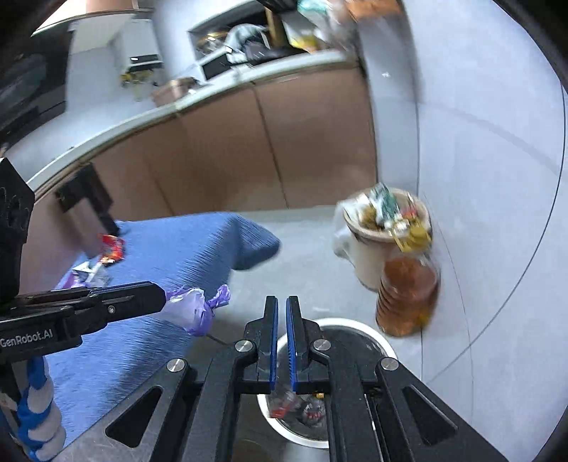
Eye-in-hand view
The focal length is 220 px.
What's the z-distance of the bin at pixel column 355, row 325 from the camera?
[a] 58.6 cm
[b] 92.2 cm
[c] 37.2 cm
c
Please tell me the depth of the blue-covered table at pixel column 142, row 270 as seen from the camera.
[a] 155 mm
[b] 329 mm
b
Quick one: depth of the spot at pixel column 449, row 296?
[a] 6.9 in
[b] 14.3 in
b
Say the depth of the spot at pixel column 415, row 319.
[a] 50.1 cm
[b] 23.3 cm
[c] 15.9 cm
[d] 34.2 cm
a
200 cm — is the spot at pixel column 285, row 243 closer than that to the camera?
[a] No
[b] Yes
b
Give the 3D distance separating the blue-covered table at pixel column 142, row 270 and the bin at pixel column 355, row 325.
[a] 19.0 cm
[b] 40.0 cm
b
